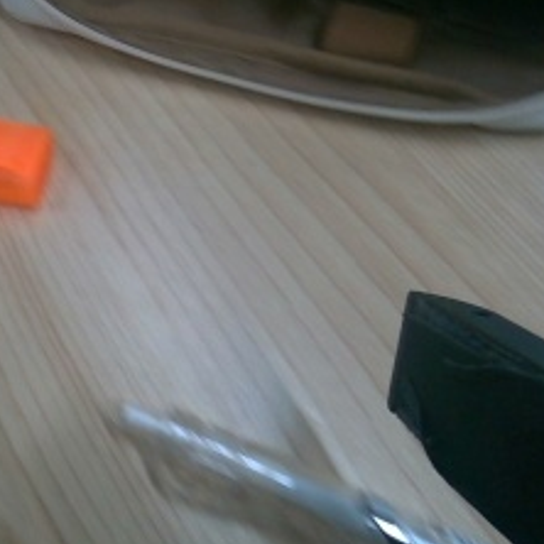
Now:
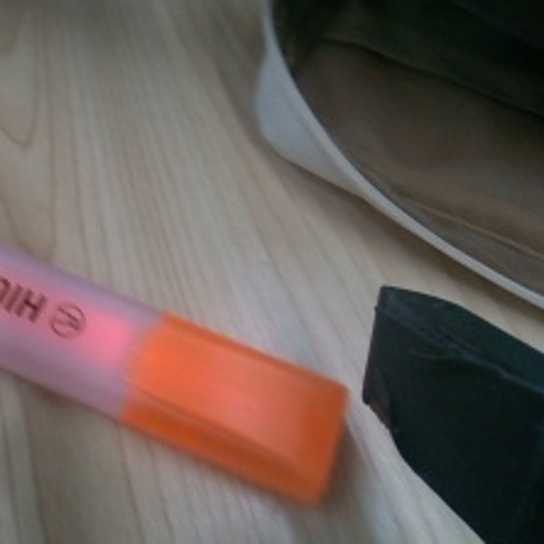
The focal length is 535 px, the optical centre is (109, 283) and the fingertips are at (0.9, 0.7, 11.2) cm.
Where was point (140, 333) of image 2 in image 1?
out of view
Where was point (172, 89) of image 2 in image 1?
out of view
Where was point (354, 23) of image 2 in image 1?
out of view
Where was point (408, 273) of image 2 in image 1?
[109, 78]
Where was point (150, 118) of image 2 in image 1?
out of view
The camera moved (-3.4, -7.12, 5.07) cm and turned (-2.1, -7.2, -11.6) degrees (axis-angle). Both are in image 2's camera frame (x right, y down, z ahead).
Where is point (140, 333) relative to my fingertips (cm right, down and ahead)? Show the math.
In image 1: out of view, so can't triangulate
Depth by eye ≈ 10.5 cm
Right of the camera = (x − centre x) × depth ÷ focal length = (140 − 109) × 10.5 ÷ 535 = 0.6 cm
Down from the camera = (y − centre y) × depth ÷ focal length = (333 − 283) × 10.5 ÷ 535 = 1.0 cm
From the fingertips = (right, down, depth) − fingertips = (0.6, 1.0, 10.5) − (0.9, 0.7, 11.2) = (-0.3, 0.3, -0.7) cm
If I closed now, would that point be between the fingertips? yes
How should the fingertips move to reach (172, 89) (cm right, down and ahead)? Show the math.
In image 1: out of view, so can't triangulate
Depth by eye ≈ 15.5 cm
Right of the camera = (x − centre x) × depth ÷ focal length = (172 − 109) × 15.5 ÷ 535 = 1.8 cm
Down from the camera = (y − centre y) × depth ÷ focal length = (89 − 283) × 15.5 ÷ 535 = -5.6 cm
From the fingertips = (right, down, depth) − fingertips = (1.8, -5.6, 15.5) − (0.9, 0.7, 11.2) = (0.9, -6.3, 4.3) cm
If I closed now, would that point be between the fingertips? no
